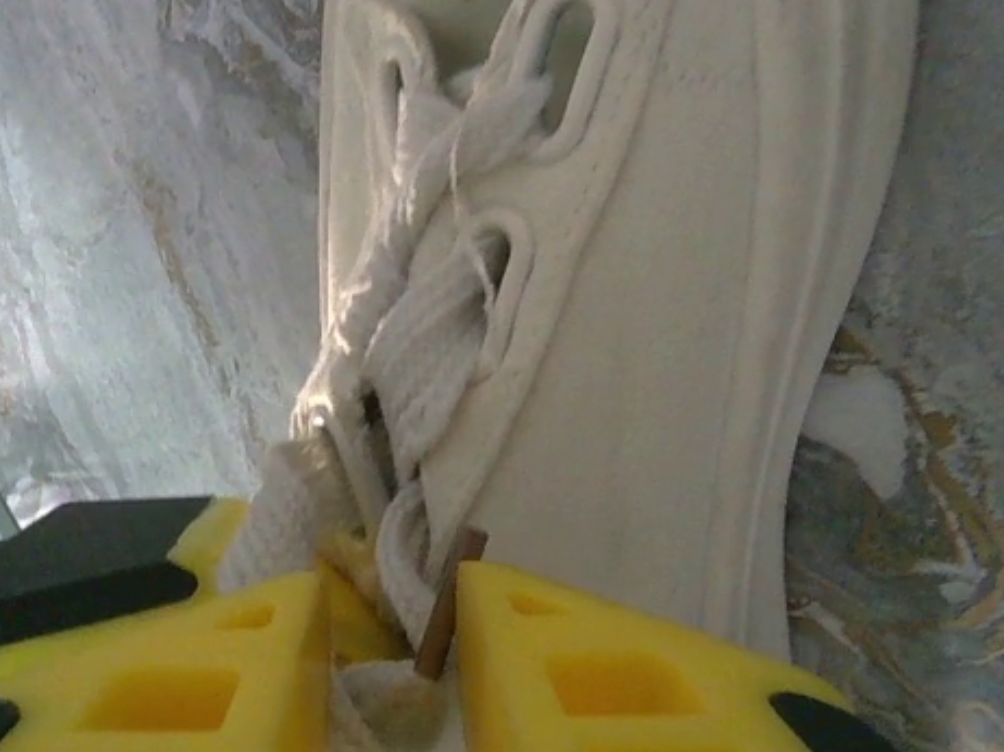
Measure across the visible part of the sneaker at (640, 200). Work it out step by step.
Physical size ≈ 9.1 cm
Edges: (321, 156), (870, 233)
Size in the image = √((870 − 321)² + (233 − 156)²) = 554 px
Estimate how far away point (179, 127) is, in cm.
26.9
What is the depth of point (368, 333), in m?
0.12
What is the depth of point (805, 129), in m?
0.12
